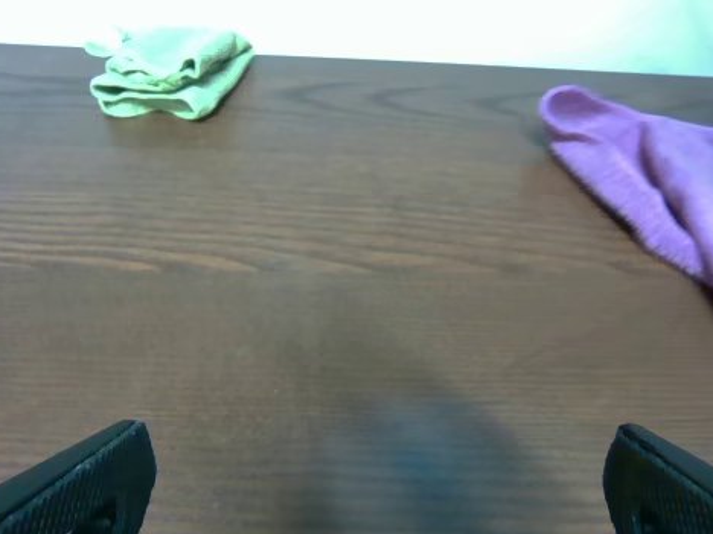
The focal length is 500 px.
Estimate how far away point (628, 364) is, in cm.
28.5
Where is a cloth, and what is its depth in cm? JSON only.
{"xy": [174, 67], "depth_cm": 42.8}
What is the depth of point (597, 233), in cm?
36.9
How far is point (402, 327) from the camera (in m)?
0.293
